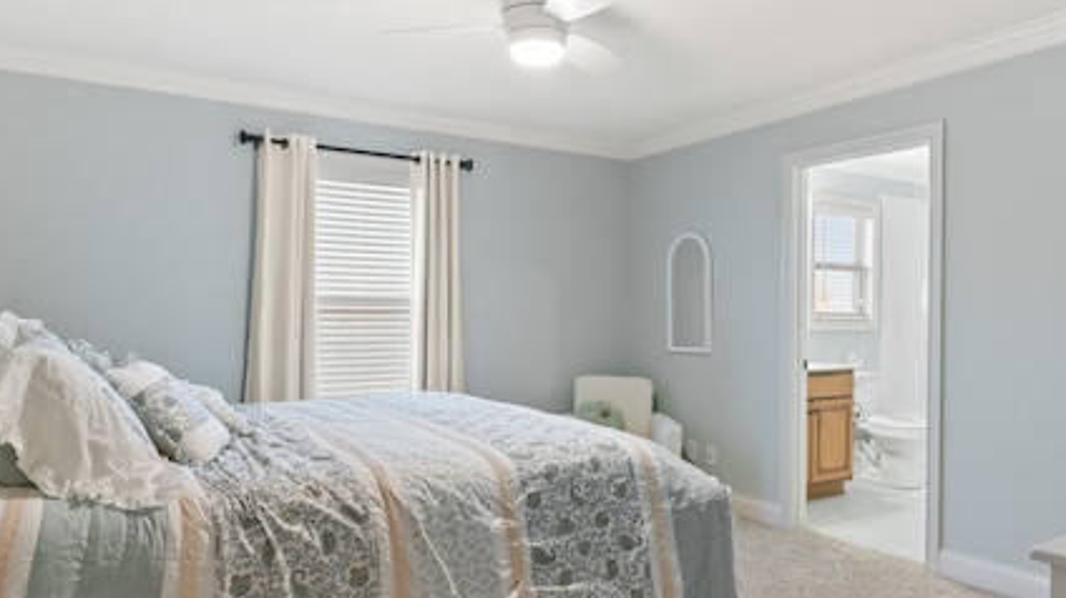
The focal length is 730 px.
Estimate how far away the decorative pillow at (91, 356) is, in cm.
242.4
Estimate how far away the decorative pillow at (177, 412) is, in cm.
207.0
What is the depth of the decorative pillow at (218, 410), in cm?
251.5
